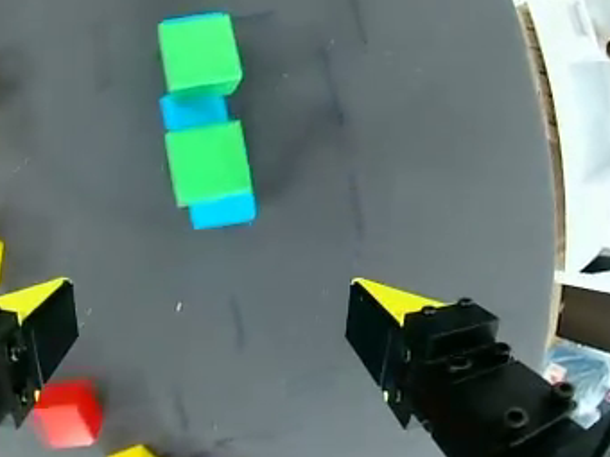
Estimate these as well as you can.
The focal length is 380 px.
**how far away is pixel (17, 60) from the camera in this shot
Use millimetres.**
Roughly 153 millimetres from the viewpoint.

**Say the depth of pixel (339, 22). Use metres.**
Depth: 0.212 metres.

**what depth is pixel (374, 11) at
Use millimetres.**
Roughly 219 millimetres.

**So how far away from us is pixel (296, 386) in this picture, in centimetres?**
Around 23.3 centimetres.

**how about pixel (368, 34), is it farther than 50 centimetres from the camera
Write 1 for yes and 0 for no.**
0

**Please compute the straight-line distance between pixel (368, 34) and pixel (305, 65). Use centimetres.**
Roughly 5.2 centimetres in a straight line.

